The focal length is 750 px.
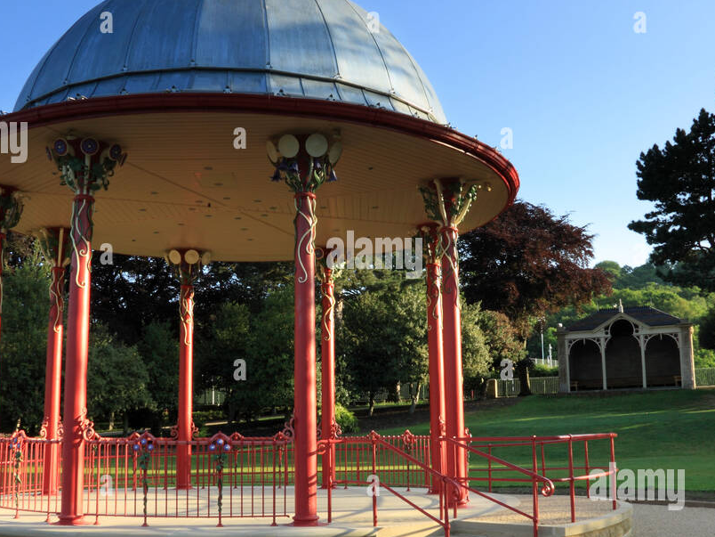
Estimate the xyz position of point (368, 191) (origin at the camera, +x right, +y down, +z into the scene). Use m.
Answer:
(0.20, -1.38, 13.54)

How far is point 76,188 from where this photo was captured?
423 inches

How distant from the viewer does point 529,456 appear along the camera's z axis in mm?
27401

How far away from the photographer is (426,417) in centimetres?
4340

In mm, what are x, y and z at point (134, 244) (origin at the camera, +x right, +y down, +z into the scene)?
(-5292, -561, 17987)

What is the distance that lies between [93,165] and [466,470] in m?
7.47

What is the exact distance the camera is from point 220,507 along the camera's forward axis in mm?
8659

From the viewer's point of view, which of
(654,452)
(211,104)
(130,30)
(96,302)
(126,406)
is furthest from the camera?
(96,302)

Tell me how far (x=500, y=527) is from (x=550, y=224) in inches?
1665

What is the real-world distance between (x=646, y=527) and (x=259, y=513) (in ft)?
23.8

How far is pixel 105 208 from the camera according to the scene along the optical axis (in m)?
14.7

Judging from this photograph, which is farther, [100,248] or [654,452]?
[654,452]

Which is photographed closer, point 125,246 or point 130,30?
point 130,30

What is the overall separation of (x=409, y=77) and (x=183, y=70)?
378 centimetres

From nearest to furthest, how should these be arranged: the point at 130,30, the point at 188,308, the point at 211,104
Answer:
the point at 211,104, the point at 130,30, the point at 188,308

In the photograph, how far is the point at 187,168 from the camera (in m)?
12.2

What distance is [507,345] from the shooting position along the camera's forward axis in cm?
4451

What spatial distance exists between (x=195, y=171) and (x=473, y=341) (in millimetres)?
30378

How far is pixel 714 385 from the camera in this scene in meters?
52.4

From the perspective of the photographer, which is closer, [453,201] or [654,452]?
[453,201]

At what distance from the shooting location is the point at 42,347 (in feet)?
115

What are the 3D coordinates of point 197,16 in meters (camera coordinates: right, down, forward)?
(-2.35, -3.71, 11.28)

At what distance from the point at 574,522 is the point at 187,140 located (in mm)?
7492
